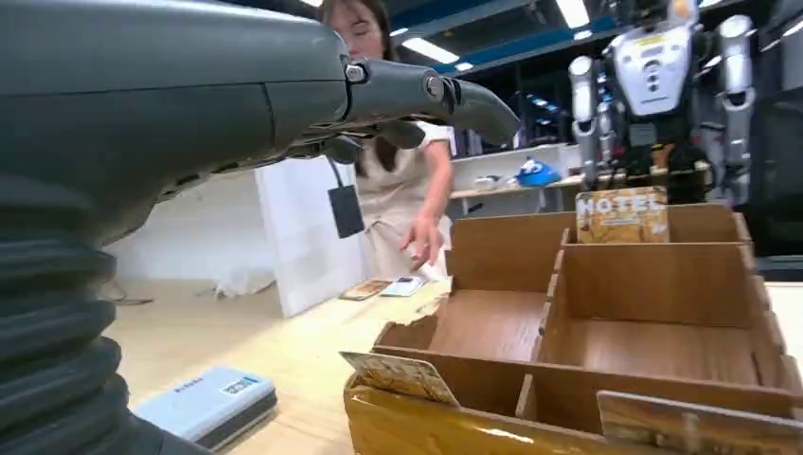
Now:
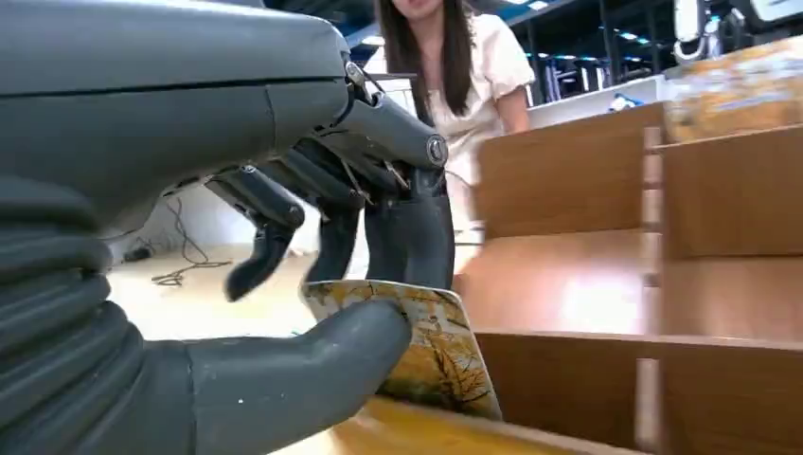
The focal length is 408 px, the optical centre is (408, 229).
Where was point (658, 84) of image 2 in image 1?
[561, 152]
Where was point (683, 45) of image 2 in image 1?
[579, 123]
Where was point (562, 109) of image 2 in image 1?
[481, 164]
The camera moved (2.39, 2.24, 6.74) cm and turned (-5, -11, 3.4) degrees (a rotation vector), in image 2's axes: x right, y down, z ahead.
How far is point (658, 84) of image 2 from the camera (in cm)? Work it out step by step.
In image 1: (561, 152)
Lens distortion: small
Corrected for the turn = (561, 152) rotated by (5, 11, -3.4) degrees = (657, 92)
Parallax in y = 92 - 84 = 8 px, too small to triangulate
Estimated depth ≈ 212.0 cm
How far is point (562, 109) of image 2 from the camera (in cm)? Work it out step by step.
In image 1: (481, 164)
Lens distortion: small
Corrected for the turn = (481, 164) rotated by (5, 11, -3.4) degrees = (563, 115)
Parallax in y = 115 - 109 = 6 px, too small to triangulate
Estimated depth ≈ 240.3 cm
